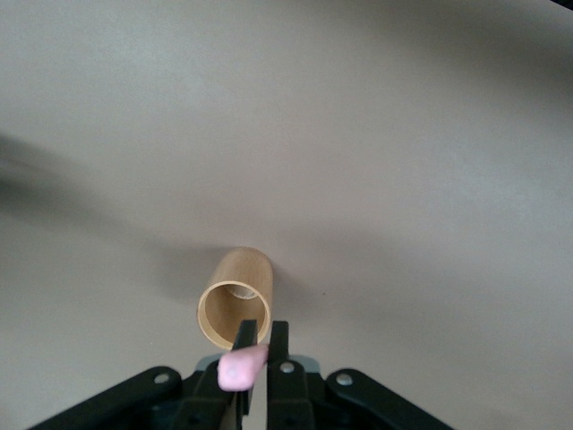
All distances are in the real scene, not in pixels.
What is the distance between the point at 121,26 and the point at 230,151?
7.90 inches

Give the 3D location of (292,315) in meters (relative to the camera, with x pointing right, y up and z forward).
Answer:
(0.005, -0.147, 0.514)

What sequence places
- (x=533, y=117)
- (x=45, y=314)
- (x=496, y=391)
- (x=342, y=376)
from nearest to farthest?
(x=342, y=376)
(x=533, y=117)
(x=45, y=314)
(x=496, y=391)

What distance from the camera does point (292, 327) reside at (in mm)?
518

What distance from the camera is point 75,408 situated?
0.309 ft

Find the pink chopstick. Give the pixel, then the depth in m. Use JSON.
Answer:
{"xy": [242, 367], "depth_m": 0.115}

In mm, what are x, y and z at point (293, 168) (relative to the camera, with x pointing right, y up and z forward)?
(6, 64, 466)

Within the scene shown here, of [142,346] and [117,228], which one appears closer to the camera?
[117,228]

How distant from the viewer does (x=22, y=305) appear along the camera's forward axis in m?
0.502

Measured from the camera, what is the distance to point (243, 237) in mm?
486

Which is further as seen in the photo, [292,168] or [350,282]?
[350,282]

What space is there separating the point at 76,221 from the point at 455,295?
1.816ft

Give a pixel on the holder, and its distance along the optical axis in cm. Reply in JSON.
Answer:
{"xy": [235, 308], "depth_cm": 45.9}

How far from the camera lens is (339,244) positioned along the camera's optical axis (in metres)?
0.490

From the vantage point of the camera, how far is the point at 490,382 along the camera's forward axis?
54.6cm

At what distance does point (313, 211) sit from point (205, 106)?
199 mm

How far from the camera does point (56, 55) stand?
43.0 cm

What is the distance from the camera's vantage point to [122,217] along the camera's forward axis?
1.563 ft

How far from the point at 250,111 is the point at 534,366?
1.911 ft
